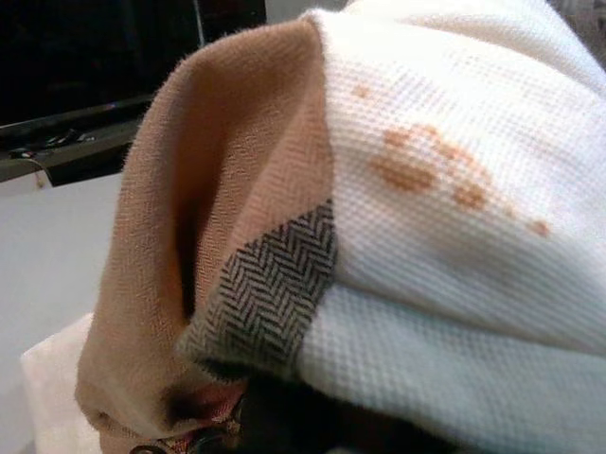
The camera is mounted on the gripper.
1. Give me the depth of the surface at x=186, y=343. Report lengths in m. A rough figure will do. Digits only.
0.07
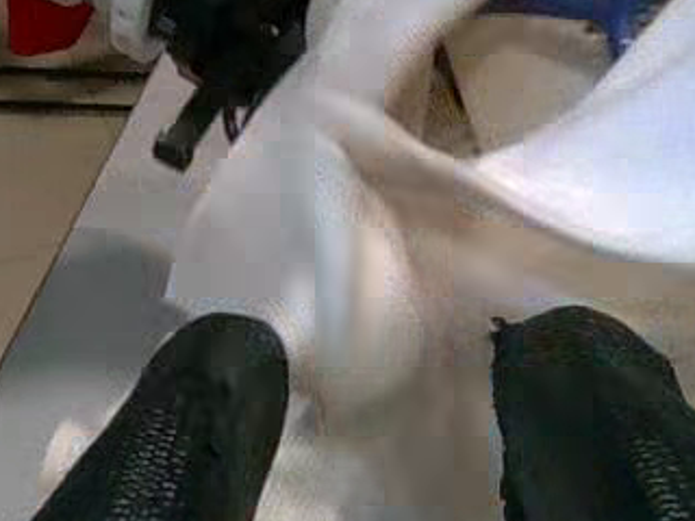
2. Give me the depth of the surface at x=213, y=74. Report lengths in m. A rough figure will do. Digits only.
0.27
